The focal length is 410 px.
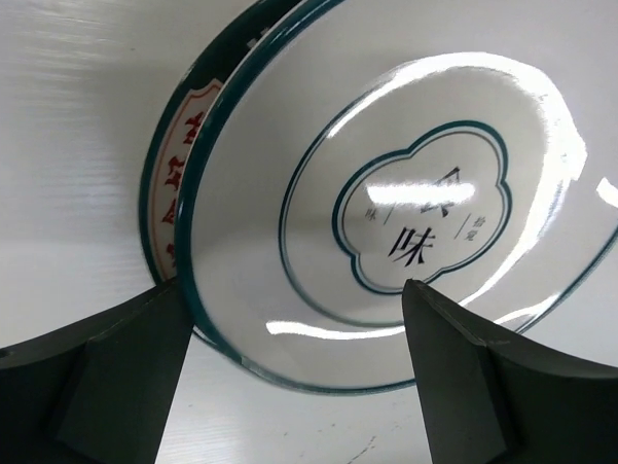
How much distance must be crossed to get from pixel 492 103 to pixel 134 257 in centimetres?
14.1

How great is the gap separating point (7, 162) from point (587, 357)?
359mm

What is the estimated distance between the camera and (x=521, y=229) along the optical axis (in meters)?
0.169

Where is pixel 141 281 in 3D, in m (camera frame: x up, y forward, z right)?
(-0.020, 0.165, -0.068)

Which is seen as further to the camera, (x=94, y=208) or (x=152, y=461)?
(x=94, y=208)

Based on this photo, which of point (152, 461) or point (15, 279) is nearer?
point (152, 461)

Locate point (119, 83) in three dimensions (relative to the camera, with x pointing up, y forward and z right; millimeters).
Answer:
(44, 121, -56)

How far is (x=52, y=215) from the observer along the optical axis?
140mm

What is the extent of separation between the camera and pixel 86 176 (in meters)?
0.135

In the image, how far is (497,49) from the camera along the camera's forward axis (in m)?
0.121

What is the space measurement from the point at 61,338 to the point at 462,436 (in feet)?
0.297

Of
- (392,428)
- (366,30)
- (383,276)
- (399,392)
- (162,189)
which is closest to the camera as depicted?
(366,30)

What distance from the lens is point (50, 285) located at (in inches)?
6.16

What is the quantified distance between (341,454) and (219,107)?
0.274 m

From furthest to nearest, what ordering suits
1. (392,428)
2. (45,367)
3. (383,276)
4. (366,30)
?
(392,428)
(383,276)
(366,30)
(45,367)

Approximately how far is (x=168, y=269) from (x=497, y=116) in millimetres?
127

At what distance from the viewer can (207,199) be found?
12.1 centimetres

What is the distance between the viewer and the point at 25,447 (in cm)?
6.5

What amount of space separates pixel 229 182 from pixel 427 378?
0.267 ft

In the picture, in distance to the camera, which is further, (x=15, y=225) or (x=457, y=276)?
(x=457, y=276)

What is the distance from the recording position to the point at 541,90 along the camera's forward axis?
13.3cm

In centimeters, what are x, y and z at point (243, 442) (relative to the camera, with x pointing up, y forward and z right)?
(-13.5, 25.4, -4.2)

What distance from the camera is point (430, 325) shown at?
11.4 centimetres
